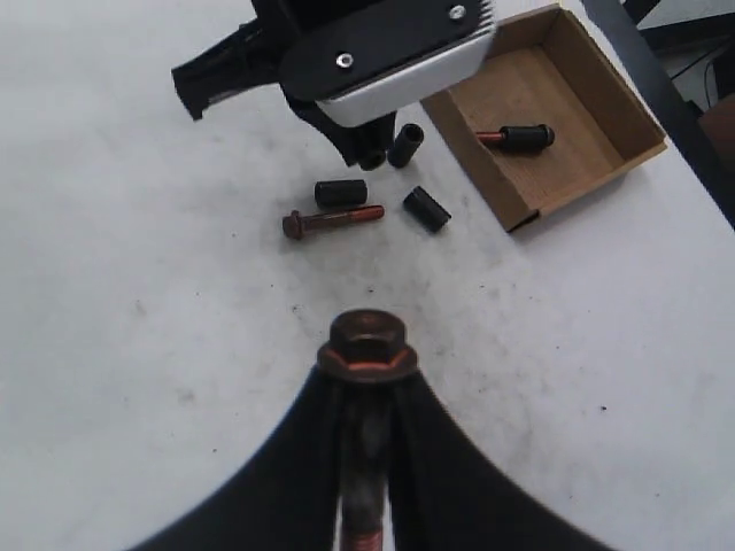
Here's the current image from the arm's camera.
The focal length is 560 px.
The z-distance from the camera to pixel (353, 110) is 19 centimeters.
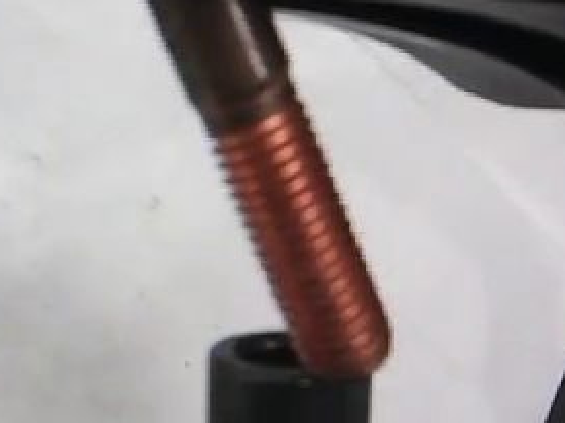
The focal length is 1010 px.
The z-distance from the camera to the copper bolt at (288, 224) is 9 centimeters.
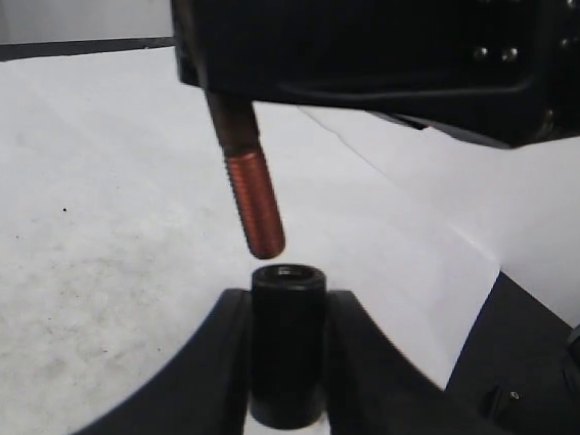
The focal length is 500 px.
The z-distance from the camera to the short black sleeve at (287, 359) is 11 centimeters.
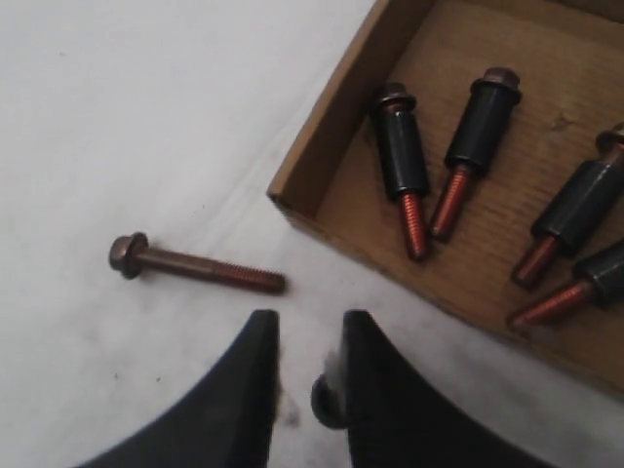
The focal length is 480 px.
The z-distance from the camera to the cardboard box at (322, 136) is 18 centimeters.
